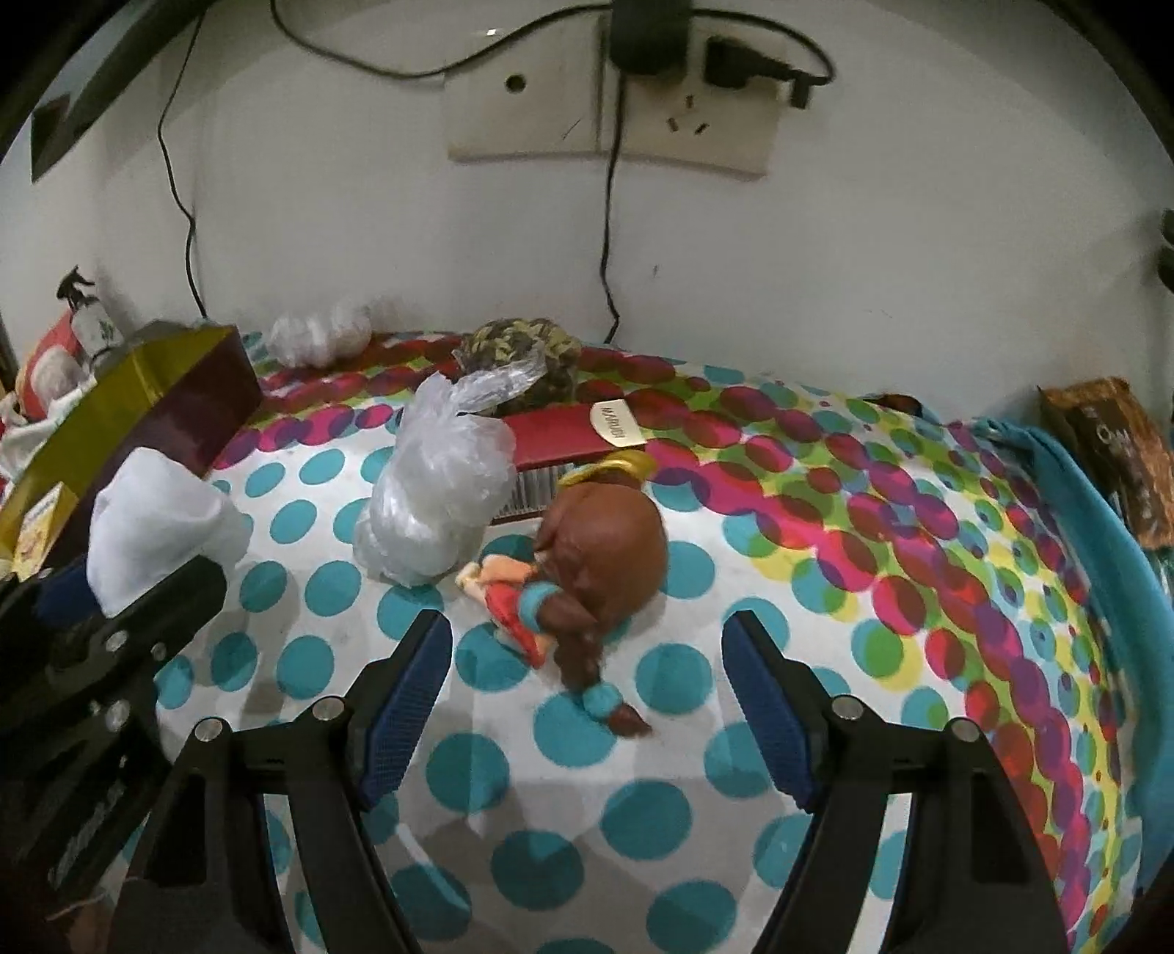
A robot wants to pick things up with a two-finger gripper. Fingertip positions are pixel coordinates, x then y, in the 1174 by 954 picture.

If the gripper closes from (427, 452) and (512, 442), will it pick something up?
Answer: No

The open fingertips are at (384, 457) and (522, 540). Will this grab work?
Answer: Yes

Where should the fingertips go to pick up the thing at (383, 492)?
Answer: [[354, 469], [589, 427]]

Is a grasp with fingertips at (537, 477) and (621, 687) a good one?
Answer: No

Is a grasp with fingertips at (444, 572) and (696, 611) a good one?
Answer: No

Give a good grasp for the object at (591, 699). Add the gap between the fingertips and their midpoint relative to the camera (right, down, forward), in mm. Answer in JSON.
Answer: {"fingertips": [[484, 679], [686, 514]], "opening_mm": 88, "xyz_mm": [3, 28, 136]}

